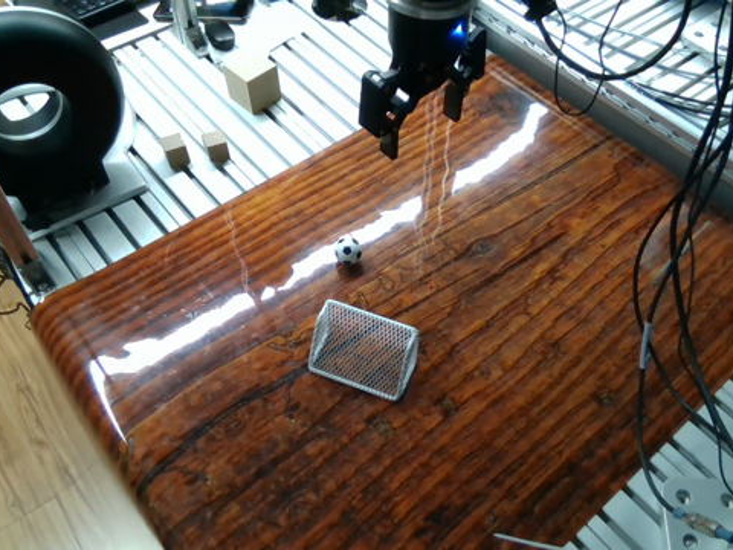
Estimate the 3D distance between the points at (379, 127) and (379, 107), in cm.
2.3
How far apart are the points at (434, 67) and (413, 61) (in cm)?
3.4
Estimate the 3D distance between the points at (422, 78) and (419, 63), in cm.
1.4
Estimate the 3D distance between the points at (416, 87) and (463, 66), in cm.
9.4
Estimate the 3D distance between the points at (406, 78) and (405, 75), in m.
0.005
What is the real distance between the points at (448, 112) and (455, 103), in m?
0.020
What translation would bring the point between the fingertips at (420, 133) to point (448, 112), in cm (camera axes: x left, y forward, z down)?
-3.0, 1.7, -2.6
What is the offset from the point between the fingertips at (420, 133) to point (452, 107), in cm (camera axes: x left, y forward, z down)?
-3.4, 0.7, -2.9
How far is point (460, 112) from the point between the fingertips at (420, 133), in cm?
4.9
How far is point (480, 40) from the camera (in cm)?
69.0
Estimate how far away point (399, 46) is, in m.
0.632
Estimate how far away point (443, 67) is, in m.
0.671
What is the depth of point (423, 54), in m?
0.625
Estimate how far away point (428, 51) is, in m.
0.623
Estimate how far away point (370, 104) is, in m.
0.655
